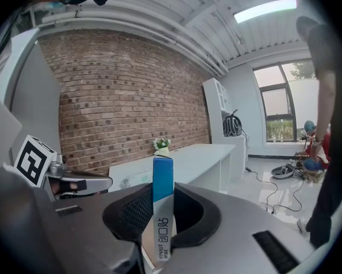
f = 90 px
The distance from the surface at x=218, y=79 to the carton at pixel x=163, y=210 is 332.6 centimetres.
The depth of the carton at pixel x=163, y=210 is 8.8 centimetres.
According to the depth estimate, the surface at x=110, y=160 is 66.4 centimetres from the camera.
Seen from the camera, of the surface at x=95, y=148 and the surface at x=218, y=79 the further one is the surface at x=218, y=79.
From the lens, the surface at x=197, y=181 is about 93.9 centimetres away.
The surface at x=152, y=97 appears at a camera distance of 95.2 centimetres.
